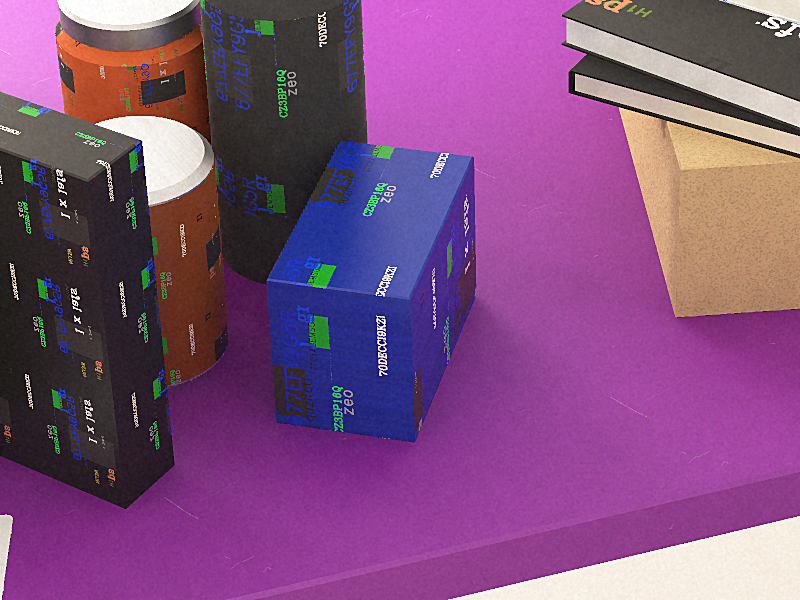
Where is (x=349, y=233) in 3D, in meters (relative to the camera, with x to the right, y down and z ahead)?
(-0.023, -0.030, 1.247)

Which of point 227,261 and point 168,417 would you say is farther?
point 227,261

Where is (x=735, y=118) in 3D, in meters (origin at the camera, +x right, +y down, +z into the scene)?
(0.156, -0.085, 1.288)

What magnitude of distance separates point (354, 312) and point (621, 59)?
0.204 meters

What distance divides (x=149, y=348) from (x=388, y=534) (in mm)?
132

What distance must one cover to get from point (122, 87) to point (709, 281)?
294 mm

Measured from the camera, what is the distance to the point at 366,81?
1.510 meters

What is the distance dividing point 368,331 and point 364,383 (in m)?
0.030

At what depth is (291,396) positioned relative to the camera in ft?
4.121

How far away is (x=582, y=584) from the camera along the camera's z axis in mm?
2383

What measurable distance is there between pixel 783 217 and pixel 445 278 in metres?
0.163

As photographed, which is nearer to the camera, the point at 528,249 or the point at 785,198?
the point at 785,198

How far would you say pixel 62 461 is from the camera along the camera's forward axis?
1.229 meters

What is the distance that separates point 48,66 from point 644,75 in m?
0.380

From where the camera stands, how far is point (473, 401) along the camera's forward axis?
4.190 ft

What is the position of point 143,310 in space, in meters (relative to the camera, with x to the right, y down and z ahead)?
(-0.110, 0.004, 1.184)

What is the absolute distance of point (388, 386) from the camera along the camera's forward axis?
4.060 feet

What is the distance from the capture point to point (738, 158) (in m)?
1.280

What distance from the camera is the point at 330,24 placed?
1.279m

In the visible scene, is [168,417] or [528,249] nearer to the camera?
[168,417]

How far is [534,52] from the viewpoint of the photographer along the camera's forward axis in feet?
5.018
